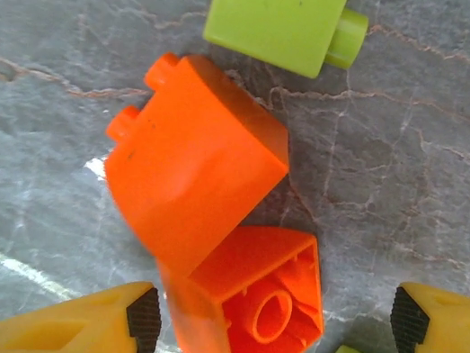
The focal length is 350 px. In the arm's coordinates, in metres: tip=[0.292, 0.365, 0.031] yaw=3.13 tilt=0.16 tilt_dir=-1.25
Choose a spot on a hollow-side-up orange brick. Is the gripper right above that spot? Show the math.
Hollow-side-up orange brick: pixel (261, 313)
Going straight down, the gripper lands at: (275, 298)
Gap right in the picture ≈ -0.003 m
Gap up in the picture ≈ 0.000 m
Picture right, in the arm's axes = (cos(yaw), sin(yaw)) = (cos(3.13), sin(3.13)) = (-1.000, 0.012)
Picture up, in the arm's axes = (-sin(yaw), cos(yaw)) = (-0.012, -1.000)
Move = gap right * picture right + gap up * picture up = -0.003 * (-1.000, 0.012) + 0.000 * (-0.012, -1.000) = (0.003, 0.000) m
Target = tip + move = (0.292, 0.365) + (0.003, 0.000) = (0.295, 0.365) m
Distance to move = sqrt(0.003^2 + 0.000^2) = 0.003 m
Lined up (within 0.02 m)? 0.003 < 0.02, so yes
